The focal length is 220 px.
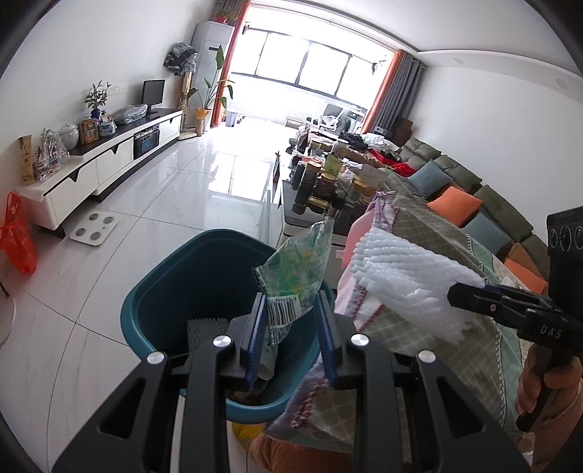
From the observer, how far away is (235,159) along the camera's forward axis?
2.252m

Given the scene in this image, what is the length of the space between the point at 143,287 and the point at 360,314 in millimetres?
211

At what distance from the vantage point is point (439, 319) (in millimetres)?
140

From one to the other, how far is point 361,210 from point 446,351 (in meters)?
0.950

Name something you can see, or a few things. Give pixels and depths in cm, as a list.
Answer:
- teal bin (164, 291): 22.3 cm

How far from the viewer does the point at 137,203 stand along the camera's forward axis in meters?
1.244

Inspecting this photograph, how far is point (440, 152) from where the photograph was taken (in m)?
2.089

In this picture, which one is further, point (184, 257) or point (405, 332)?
point (184, 257)

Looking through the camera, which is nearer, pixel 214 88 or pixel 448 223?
pixel 448 223

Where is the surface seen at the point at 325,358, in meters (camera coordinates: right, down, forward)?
(0.013, 0.046, 0.080)

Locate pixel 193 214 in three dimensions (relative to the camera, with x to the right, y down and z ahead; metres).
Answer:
(-0.647, -0.180, 1.349)

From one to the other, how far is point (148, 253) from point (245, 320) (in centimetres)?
114.6

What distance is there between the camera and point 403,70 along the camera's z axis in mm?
2460

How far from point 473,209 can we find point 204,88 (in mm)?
3301

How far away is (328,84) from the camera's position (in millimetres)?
3814

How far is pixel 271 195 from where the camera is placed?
1801 mm

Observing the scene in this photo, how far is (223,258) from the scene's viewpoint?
0.952 feet

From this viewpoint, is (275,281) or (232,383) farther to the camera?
(275,281)
